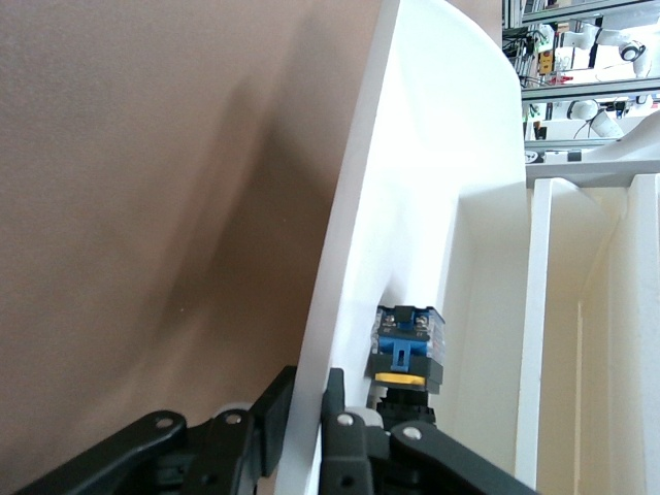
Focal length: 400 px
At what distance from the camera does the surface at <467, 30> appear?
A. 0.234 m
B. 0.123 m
A.

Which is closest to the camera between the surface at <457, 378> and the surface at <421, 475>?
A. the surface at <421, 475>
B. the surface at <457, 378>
A.

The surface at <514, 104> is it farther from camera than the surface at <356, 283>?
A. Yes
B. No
A.

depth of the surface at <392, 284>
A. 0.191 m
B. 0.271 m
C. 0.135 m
B.

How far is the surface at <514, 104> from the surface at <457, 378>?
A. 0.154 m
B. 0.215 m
B.

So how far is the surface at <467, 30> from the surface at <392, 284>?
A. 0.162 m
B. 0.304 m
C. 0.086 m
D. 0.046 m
A.

